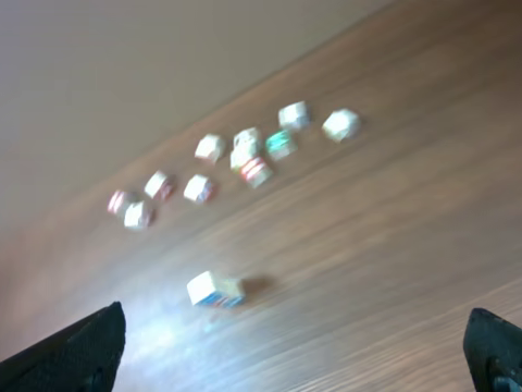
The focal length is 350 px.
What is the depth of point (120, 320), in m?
0.093
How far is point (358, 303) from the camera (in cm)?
48.5
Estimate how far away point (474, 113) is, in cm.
52.7
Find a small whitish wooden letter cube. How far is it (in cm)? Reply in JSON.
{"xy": [294, 120], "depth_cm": 60.5}
